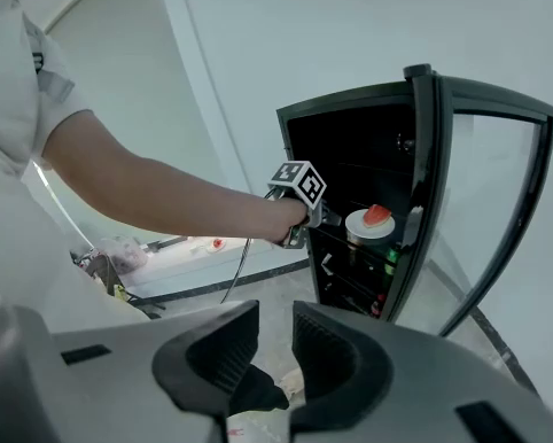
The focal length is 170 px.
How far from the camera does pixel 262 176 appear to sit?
0.920 m

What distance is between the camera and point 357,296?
745mm

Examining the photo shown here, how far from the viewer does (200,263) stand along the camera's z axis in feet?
3.870

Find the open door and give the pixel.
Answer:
[488,204]

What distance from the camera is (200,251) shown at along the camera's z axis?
1.192 metres

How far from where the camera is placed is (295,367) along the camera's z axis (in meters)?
0.765

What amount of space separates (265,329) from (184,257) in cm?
77.3

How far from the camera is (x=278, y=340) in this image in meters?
0.917

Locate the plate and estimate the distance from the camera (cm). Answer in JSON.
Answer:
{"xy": [359, 228], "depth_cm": 51.1}

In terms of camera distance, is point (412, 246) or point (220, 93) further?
point (220, 93)

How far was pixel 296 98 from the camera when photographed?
2.390 ft

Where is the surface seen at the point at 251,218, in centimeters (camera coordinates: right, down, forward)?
(-3.6, -0.4, 25.3)

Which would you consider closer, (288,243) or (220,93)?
(288,243)

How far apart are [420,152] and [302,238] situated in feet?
0.806

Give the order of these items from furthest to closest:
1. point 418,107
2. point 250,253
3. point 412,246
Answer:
point 250,253 > point 412,246 > point 418,107

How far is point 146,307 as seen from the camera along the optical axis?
1.324 meters

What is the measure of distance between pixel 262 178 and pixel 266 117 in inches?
12.40

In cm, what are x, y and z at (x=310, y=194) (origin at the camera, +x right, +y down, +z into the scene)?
(5.9, -4.7, 29.8)

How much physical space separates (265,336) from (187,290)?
2.592 ft
